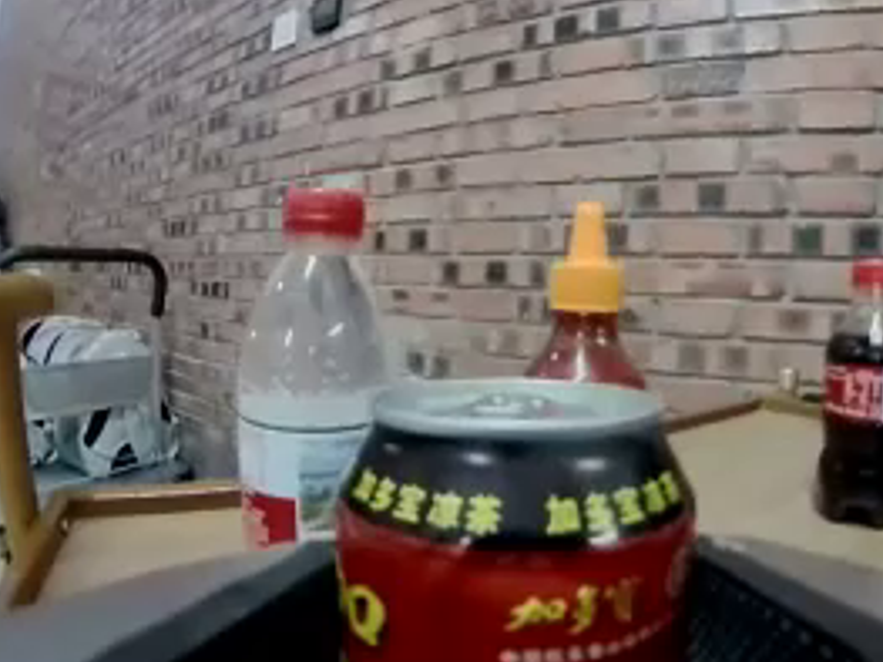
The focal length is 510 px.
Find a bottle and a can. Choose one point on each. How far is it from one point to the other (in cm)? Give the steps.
Bottle: at (317, 354), depth: about 18.1 cm
Can: at (508, 522), depth: about 7.9 cm
Offset in the image plane: about 6.9 cm
Depth offset = 18.1 - 7.9 = 10.2 cm
Distance = sqrt(offset in the image plane^2 + depth offset^2) = sqrt(6.9^2 + 10.2^2) = 12.3 cm
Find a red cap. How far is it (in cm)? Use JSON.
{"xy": [307, 210], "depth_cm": 18.6}
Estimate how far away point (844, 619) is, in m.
0.063
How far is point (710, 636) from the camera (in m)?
0.095
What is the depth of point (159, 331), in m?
1.376
